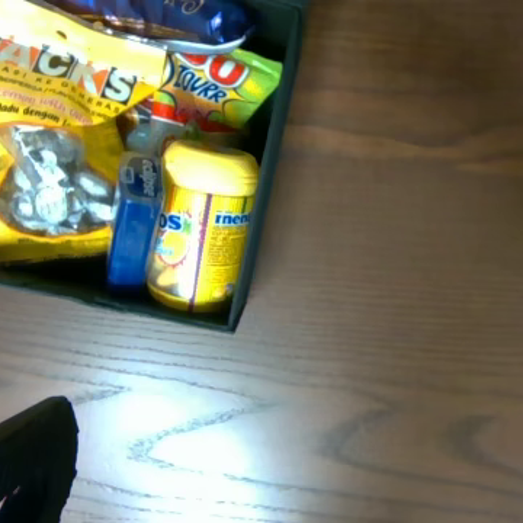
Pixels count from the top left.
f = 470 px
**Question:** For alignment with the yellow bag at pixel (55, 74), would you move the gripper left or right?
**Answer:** left

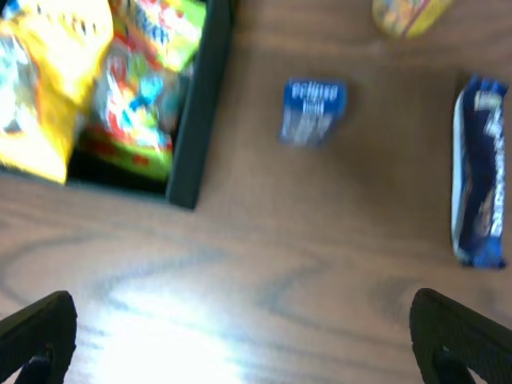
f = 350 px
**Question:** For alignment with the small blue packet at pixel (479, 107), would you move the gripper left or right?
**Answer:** right

